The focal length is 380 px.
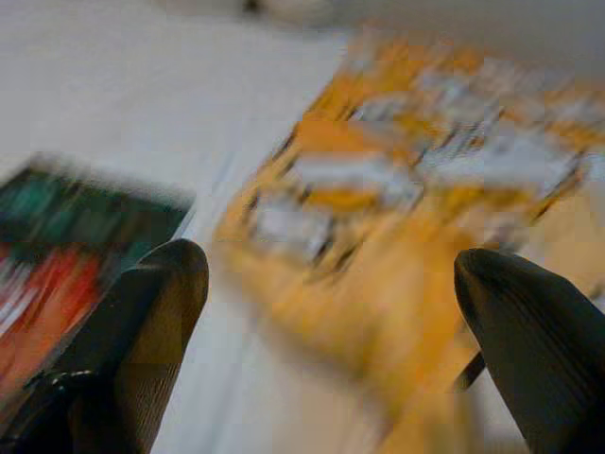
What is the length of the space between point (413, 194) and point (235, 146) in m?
0.199

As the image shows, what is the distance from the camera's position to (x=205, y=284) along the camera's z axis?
10.4cm

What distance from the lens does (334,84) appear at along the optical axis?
2.150 ft

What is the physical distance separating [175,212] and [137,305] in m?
0.261

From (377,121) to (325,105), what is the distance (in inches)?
3.14

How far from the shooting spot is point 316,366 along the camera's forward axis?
22.7 centimetres

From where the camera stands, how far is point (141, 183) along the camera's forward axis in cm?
34.1

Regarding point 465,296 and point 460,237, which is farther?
point 460,237

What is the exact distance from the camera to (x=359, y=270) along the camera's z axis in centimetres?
22.9

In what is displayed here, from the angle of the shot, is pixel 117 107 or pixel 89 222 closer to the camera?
pixel 89 222

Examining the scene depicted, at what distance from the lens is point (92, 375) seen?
0.055 meters

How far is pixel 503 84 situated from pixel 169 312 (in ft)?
3.177

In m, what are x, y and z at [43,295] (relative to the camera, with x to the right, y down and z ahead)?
(-0.159, 0.043, 0.237)

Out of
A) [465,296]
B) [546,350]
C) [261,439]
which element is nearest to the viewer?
[546,350]

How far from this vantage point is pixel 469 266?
3.76 inches

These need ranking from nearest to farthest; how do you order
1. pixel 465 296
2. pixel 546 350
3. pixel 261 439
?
1. pixel 546 350
2. pixel 465 296
3. pixel 261 439

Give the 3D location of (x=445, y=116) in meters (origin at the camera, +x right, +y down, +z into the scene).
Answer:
(0.229, -0.171, 0.607)

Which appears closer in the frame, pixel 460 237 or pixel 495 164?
pixel 460 237

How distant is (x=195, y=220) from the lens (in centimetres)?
31.1

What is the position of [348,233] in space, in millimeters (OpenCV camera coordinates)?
(32, 6, 264)

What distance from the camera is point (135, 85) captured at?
0.523 m

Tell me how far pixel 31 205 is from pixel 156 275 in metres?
0.280

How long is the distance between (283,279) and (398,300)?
72mm
